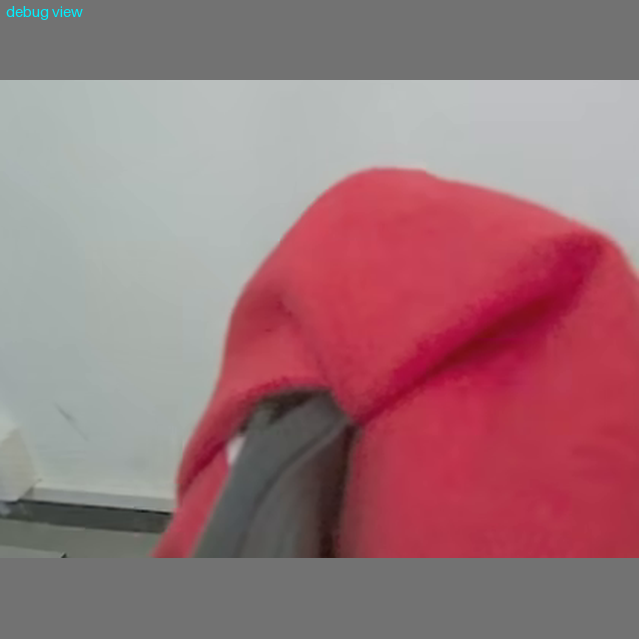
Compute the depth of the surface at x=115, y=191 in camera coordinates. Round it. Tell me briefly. 31 inches from the camera.
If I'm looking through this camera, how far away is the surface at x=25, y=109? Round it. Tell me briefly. I'd estimate 31 inches.
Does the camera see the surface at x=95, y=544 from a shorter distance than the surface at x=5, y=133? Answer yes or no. no
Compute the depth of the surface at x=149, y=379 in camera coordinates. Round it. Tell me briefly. Maybe 36 inches.
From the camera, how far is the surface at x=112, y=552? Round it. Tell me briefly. About 40 inches.
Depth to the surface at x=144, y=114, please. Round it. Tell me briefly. Roughly 29 inches from the viewpoint.
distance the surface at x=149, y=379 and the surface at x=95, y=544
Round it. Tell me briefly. Around 11 inches, point to point.
